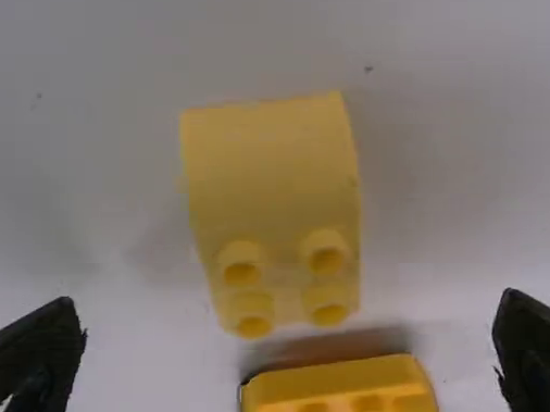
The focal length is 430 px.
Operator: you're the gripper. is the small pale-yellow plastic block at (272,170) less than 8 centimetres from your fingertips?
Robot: Yes
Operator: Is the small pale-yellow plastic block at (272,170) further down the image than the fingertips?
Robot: No
